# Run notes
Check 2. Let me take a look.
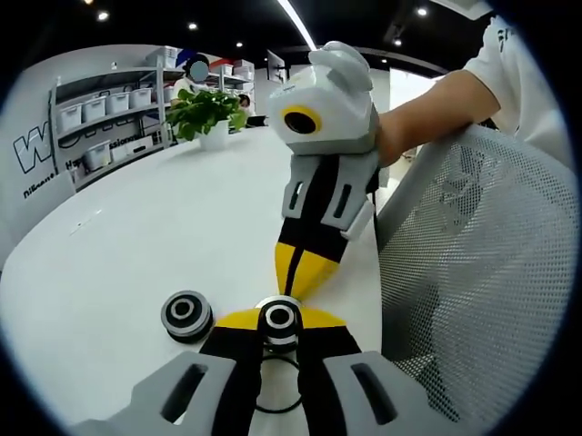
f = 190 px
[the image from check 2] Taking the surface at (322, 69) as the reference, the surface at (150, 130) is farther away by 193.6 centimeters.
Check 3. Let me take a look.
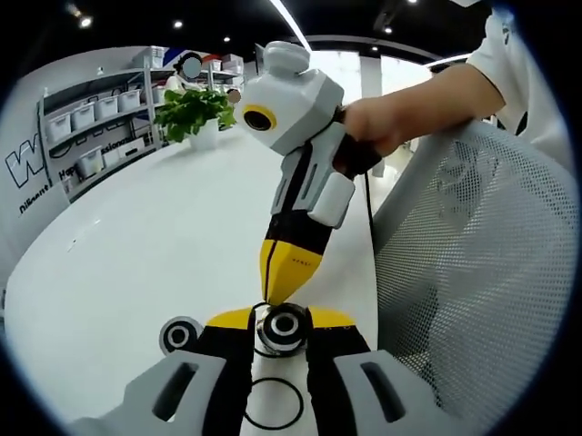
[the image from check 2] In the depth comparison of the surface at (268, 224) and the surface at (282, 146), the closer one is the surface at (268, 224).
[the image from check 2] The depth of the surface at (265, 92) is 435.4 centimeters.
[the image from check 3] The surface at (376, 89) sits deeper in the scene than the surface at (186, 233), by 375.2 centimeters.
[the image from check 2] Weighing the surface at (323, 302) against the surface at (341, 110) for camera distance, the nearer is the surface at (341, 110).
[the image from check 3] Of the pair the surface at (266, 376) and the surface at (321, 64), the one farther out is the surface at (321, 64).
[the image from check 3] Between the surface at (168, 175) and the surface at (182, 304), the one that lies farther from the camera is the surface at (168, 175).
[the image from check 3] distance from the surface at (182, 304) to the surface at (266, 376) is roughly 10.8 centimeters
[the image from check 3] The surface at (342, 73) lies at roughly 398.0 centimeters from the camera.
